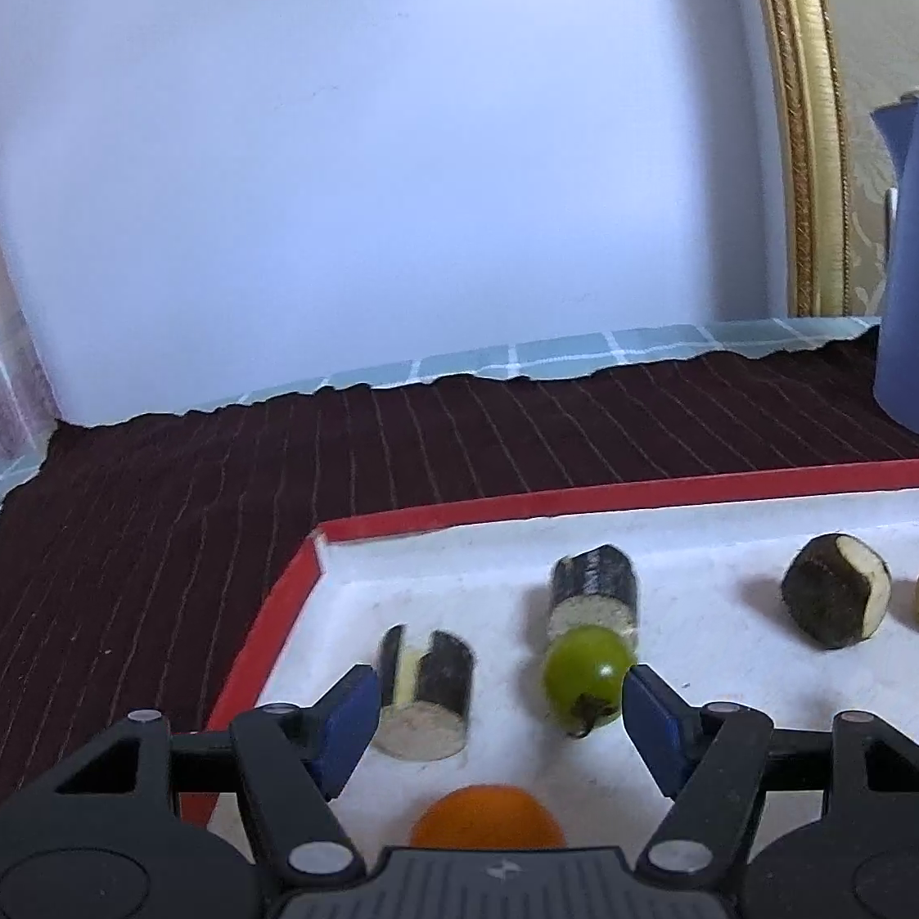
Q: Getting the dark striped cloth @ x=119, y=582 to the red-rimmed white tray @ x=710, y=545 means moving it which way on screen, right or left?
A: right
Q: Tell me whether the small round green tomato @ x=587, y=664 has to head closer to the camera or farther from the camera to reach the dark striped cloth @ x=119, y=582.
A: farther
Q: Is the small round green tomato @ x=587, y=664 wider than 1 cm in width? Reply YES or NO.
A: YES
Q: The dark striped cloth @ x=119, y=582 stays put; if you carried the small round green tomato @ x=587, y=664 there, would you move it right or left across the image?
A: left
